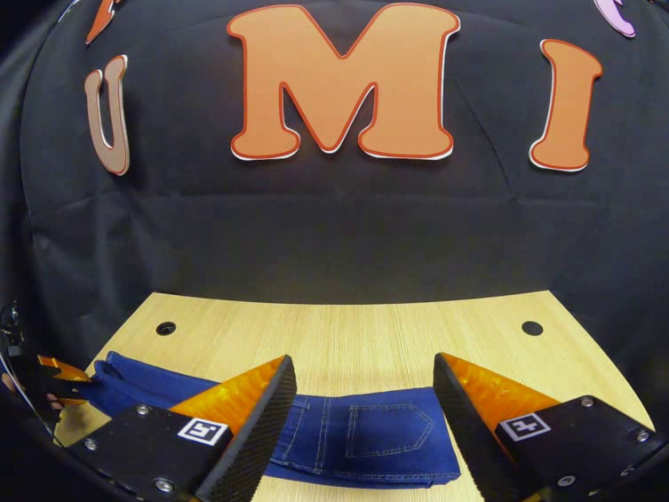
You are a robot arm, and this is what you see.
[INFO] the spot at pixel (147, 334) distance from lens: 52 cm.
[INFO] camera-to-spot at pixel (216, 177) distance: 47 cm.
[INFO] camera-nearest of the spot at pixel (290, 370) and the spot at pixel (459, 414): The spot at pixel (459, 414).
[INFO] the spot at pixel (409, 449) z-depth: 27 cm.
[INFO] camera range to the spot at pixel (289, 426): 33 cm.
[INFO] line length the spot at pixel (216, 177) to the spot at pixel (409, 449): 56 cm.
